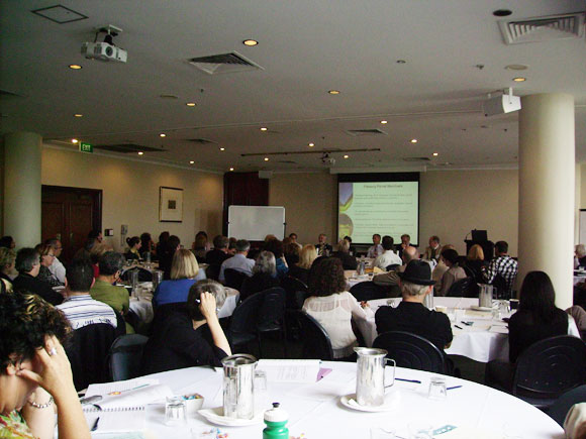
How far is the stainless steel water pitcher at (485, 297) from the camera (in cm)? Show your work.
Endpoints: (486, 283), (485, 308)
Physical size ≈ 22.5 cm
Size in the image = √((486 - 485)² + (308 - 283)²) = 25 px
Focal length ≈ 530 px
Distance from the camera = focal length · physical size / size in the image = 530 · 22.5 / 25 = 477.0 cm
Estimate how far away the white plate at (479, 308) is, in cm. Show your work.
Endpoints: (470, 308), (491, 309)
Physical size ≈ 19.9 cm
Size in the image = √((491 - 470)² + (309 - 308)²) = 21 px
Distance from the camera = focal length · physical size / size in the image = 530 · 19.9 / 21 = 502.2 cm
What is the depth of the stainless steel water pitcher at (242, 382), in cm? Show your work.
Endpoints: (239, 354), (239, 419)
Physical size ≈ 24.2 cm
Size in the image = 419 - 354 = 65 px
Distance from the camera = focal length · physical size / size in the image = 530 · 24.2 / 65 = 197.3 cm
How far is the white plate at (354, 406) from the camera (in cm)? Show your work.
Endpoints: (339, 403), (397, 404)
Physical size ≈ 23.2 cm
Size in the image = √((397 - 339)² + (404 - 403)²) = 58 px
Distance from the camera = focal length · physical size / size in the image = 530 · 23.2 / 58 = 212.0 cm
